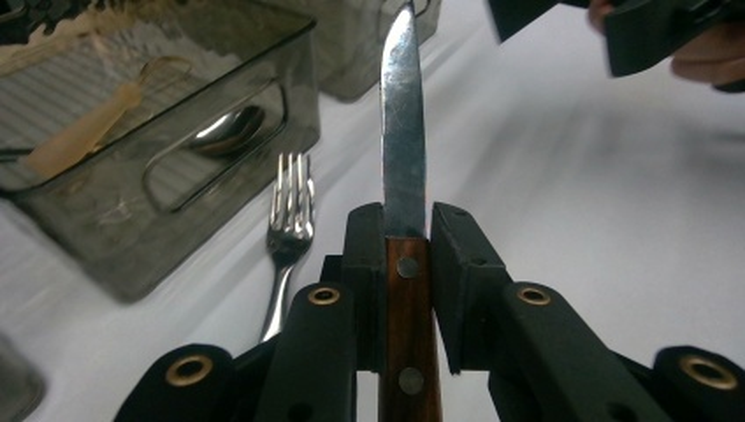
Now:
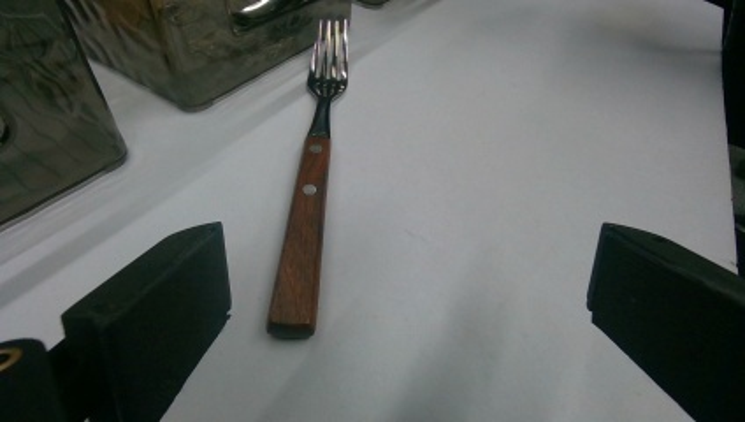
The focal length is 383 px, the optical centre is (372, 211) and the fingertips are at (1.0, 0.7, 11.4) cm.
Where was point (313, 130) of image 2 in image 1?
[270, 316]
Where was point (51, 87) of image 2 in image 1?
out of view
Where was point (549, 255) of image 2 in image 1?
out of view
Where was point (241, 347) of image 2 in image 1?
out of view
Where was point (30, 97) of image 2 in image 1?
out of view
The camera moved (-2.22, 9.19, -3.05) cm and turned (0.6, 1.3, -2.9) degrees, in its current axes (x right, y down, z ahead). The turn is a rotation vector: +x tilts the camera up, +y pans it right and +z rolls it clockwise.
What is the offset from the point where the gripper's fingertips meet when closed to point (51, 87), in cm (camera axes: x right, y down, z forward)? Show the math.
Same point in image 1: out of view, so can't triangulate
Depth by eye ≈ 13.5 cm
Right of the camera ≈ -11.5 cm
Down from the camera ≈ -4.4 cm
From the fingertips = (right, down, depth) - fingertips = (-11.5, -4.4, 13.5) - (1.0, 0.7, 11.4) = (-12.5, -5.1, 2.1) cm
Between the fingers? no
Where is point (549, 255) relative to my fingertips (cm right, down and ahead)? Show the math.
Same point in image 1: out of view, so can't triangulate
Depth by eye ≈ 16.6 cm
Right of the camera = (x - centre x) · depth / focal length = (549 - 372) · 16.6 / 383 = 7.7 cm
Down from the camera = (y - centre y) · depth / focal length = (255 - 211) · 16.6 / 383 = 1.9 cm
From the fingertips = (right, down, depth) - fingertips = (7.7, 1.9, 16.6) - (1.0, 0.7, 11.4) = (6.7, 1.2, 5.2) cm
Between the fingers? no
